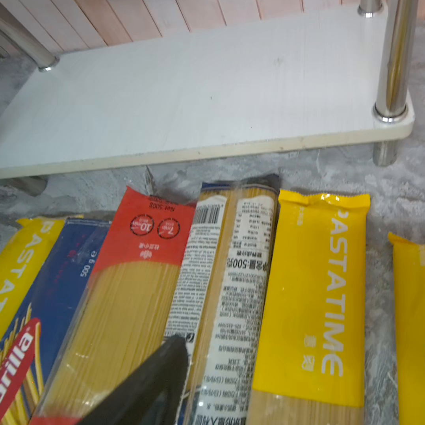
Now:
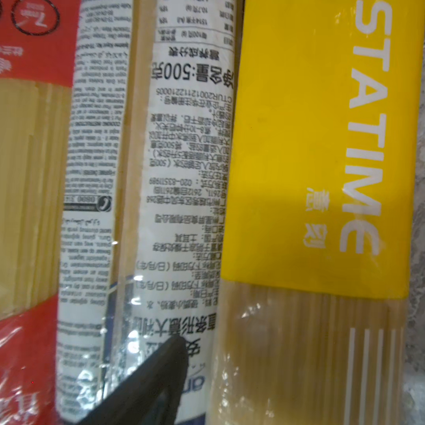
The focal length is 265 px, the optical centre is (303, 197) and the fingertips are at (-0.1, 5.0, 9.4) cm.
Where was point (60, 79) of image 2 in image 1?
[174, 261]
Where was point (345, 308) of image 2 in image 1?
[324, 410]
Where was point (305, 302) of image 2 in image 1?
[301, 405]
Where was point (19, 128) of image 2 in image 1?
[147, 289]
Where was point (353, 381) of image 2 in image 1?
out of view
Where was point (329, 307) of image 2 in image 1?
[315, 409]
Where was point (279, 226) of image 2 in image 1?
[288, 355]
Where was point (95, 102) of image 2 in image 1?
[193, 277]
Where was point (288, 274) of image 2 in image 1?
[292, 386]
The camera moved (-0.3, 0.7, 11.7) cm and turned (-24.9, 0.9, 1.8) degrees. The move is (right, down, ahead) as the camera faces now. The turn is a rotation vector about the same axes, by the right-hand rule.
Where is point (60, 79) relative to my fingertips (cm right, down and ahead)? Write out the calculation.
In image 1: (174, 261)
Lens distortion: small
Corrected for the turn = (174, 261) rotated by (24.9, -0.9, -1.8) degrees = (171, 148)
Parallax in x = 171 - 60 = 111 px
Pixels from centre = 171 - 303 = -132 px
Depth = (focal length * move right - pixels from centre * move ahead) / parallax = (265 * (-0.3) - (-132) * 11.7) / 111 = (-79.5 - (-1544.4)) / 111 = 1464.9 / 111 = 13.2 cm
Right of the camera: about -12.2 cm
Down from the camera: about -5.6 cm
Offset = (right, down, depth) - fingertips = (-12.2, -5.6, 13.2) - (-0.1, 5.0, 9.4) = (-12.1, -10.6, 3.8) cm
Between the fingers? no
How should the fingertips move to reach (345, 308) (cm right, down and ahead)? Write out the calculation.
In image 1: (324, 410)
Lens distortion: small, but non-square pixels can throw off triangulation
Estimated depth: about 10.5 cm
Right of the camera: about 1.7 cm
Down from the camera: about 4.1 cm
Offset = (right, down, depth) - fingertips = (1.7, 4.1, 10.5) - (-0.1, 5.0, 9.4) = (1.8, -0.9, 1.1) cm
Between the fingers? maybe
